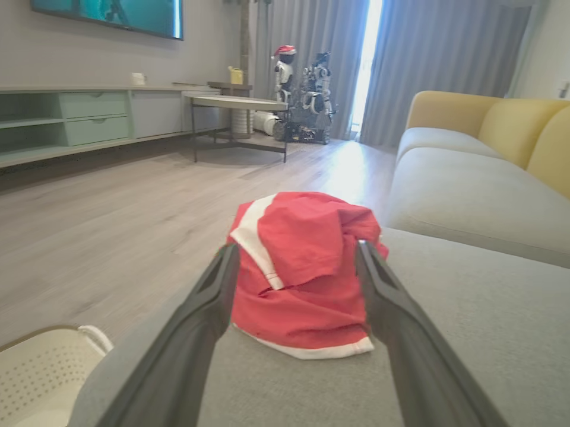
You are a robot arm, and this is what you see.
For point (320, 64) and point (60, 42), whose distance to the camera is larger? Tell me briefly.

Point (320, 64) is further away.

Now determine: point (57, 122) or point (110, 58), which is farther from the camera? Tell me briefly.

Farther: point (110, 58)

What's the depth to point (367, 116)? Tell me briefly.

Somewhere near 3.67 m.

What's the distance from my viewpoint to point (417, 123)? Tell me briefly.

Close to 2.76 m.

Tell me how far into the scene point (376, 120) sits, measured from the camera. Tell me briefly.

That's 3.64 m.

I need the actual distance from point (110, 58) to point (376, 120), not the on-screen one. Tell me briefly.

2.84 m or so.

